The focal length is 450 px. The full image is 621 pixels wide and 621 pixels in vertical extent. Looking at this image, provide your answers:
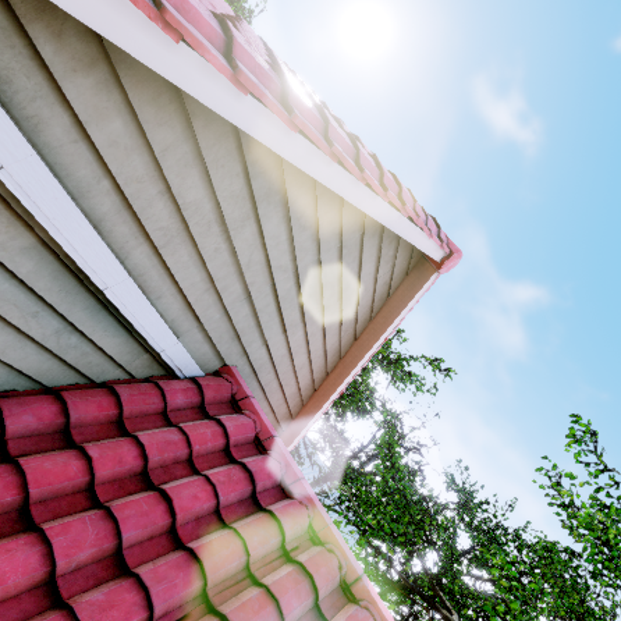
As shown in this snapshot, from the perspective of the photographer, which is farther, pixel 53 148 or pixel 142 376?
pixel 142 376

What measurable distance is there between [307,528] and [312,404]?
3377 mm

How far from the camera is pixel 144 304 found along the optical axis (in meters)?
3.31

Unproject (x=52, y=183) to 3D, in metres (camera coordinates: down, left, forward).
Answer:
(-0.61, 1.27, 2.32)

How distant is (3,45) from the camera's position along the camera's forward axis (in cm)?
190

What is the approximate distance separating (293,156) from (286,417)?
5.30 m

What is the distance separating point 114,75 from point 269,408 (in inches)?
200

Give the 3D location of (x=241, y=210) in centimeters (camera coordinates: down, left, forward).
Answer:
(-68, 48, 327)

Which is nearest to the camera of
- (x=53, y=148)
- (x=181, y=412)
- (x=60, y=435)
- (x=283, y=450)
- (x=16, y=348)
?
(x=53, y=148)

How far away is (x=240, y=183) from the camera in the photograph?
3.08 m

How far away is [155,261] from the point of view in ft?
10.3

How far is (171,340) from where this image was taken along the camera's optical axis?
3.83 meters

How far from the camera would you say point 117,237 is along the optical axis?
2829 millimetres

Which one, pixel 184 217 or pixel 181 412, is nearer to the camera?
pixel 184 217

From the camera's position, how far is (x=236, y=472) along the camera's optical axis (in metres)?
3.82

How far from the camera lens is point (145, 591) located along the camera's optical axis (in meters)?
2.69

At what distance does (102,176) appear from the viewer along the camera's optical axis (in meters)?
2.51

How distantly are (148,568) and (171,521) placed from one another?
40 cm

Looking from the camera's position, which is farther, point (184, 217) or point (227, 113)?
point (184, 217)

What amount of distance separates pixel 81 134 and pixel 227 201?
0.99 meters

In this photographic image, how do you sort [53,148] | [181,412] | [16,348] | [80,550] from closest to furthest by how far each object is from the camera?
[53,148] → [80,550] → [16,348] → [181,412]

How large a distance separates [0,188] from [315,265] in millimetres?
2593

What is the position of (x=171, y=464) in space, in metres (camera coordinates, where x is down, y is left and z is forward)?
(1.28, 1.15, 3.59)
